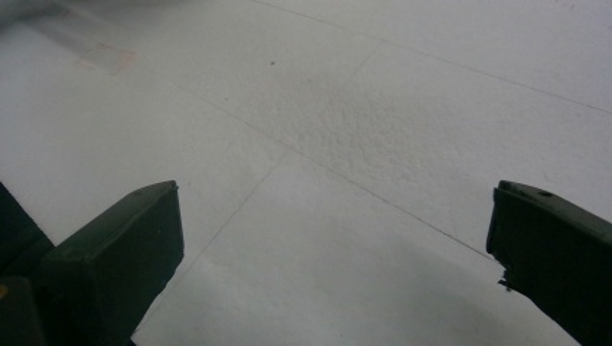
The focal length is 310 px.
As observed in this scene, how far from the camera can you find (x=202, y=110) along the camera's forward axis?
0.189 m

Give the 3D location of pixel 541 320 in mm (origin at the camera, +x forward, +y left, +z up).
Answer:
(111, -84, -53)

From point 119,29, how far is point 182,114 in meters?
0.122

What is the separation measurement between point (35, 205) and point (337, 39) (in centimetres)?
20.1

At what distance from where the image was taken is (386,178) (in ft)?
0.485

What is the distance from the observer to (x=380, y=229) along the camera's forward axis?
0.136 meters

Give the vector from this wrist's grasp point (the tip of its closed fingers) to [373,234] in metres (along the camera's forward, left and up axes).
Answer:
(0.023, -0.020, -0.020)

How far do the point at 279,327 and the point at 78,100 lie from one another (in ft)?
0.662

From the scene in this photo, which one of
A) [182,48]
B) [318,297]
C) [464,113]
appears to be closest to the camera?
[318,297]

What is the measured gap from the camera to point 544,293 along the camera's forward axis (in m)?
0.075

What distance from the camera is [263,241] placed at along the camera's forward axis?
142 mm

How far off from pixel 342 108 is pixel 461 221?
0.270 ft

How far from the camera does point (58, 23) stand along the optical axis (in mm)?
265

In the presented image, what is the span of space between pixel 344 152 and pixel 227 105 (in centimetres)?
7.8

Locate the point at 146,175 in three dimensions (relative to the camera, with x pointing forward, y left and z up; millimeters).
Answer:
(171, 87, -1)

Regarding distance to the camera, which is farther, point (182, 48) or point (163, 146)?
point (182, 48)

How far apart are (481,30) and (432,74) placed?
4.5cm

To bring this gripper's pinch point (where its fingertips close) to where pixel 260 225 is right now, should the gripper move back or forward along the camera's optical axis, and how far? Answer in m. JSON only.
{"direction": "forward", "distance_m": 0.034}

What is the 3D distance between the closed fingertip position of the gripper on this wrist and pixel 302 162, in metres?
0.050

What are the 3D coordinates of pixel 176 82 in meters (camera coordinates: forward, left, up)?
(0.205, 0.084, 0.059)

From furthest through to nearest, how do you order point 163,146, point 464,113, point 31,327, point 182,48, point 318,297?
point 182,48
point 163,146
point 464,113
point 318,297
point 31,327

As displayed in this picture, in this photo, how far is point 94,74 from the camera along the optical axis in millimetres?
223

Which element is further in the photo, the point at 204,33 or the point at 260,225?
the point at 204,33

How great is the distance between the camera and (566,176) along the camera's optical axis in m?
0.134

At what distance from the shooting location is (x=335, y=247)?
13.6 cm

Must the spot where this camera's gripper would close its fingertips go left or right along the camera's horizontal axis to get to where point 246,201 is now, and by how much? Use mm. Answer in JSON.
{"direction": "left", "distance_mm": 38}

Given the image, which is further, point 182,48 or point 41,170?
point 182,48
